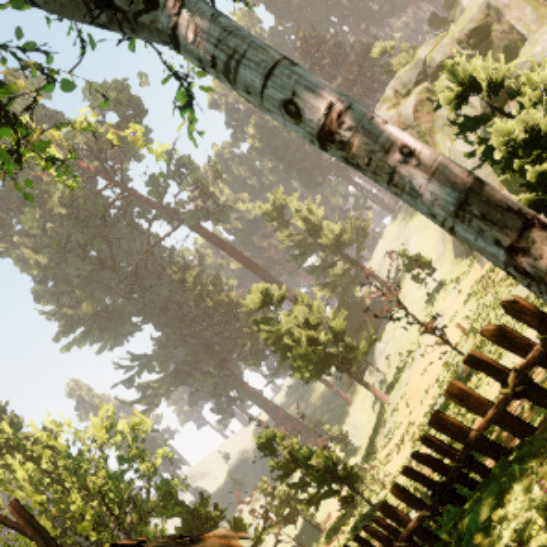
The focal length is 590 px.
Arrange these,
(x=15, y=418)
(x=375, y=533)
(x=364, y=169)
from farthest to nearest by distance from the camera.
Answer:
(x=15, y=418), (x=375, y=533), (x=364, y=169)

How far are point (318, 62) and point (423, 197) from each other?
7466 centimetres

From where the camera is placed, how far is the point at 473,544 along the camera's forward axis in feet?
22.2

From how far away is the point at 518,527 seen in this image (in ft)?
19.3

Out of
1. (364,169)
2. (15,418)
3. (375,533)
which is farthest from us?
(15,418)

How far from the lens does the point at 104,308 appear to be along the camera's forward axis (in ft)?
244

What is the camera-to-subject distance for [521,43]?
32894mm

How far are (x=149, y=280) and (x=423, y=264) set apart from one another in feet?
131

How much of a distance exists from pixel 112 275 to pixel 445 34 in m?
48.6

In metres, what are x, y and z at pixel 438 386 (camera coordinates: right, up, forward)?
(7.45, -5.21, 25.98)

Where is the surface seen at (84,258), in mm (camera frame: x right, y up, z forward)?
(-21059, 876, 69213)

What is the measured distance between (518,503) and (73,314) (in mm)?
72303

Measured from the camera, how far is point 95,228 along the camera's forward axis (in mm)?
69482

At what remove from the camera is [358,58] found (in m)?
70.3

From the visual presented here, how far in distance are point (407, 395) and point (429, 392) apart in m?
5.02

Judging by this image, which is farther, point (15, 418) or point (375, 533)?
point (15, 418)

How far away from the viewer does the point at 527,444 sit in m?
6.85

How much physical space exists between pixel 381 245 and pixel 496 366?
233 ft

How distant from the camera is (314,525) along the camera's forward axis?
139 feet

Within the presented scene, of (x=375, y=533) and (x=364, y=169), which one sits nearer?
(x=364, y=169)

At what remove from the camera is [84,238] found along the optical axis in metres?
70.6

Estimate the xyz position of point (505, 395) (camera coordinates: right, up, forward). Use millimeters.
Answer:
(2884, -1546, 7100)
